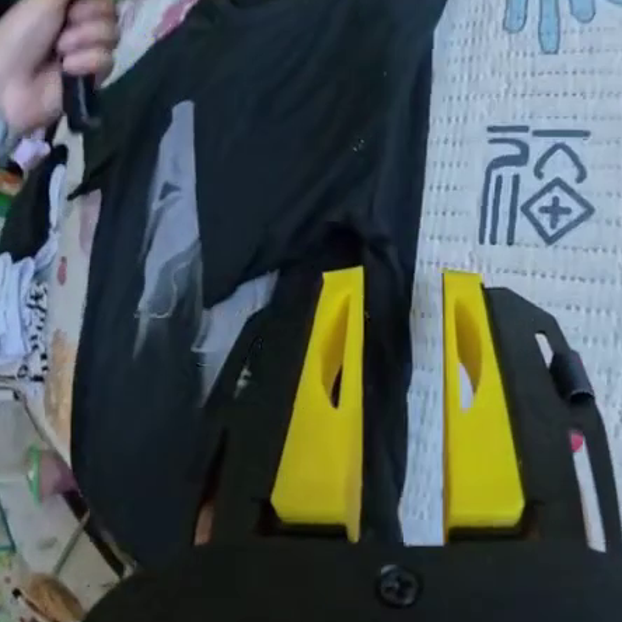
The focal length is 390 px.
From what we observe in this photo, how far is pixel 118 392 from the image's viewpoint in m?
0.388

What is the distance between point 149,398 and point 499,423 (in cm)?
33.8

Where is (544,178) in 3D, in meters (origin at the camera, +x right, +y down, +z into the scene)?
(0.105, -0.060, 0.151)

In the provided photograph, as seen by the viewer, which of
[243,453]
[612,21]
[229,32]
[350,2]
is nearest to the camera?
[243,453]

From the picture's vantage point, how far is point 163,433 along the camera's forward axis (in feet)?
1.084

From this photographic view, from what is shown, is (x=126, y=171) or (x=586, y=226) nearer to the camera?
(x=586, y=226)

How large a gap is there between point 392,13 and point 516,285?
0.188 meters

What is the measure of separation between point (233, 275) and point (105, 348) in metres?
0.231

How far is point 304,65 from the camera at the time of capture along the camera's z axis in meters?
0.247

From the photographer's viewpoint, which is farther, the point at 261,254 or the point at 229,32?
the point at 229,32

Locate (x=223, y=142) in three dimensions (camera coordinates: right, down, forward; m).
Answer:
(-0.074, -0.131, 0.295)

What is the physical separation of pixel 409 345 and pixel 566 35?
0.183 m

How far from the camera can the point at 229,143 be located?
0.289m

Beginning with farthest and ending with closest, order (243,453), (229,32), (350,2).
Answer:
(229,32) → (350,2) → (243,453)

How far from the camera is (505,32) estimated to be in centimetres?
16.2

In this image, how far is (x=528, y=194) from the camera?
0.511 feet

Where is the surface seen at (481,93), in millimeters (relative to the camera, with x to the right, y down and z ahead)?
(84, -114, 171)

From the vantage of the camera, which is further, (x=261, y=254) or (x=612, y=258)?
(x=261, y=254)

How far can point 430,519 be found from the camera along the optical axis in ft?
0.610

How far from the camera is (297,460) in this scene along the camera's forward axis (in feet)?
0.232

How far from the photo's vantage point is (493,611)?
1.57 inches

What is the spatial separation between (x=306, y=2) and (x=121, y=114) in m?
0.304

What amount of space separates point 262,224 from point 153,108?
0.839 feet
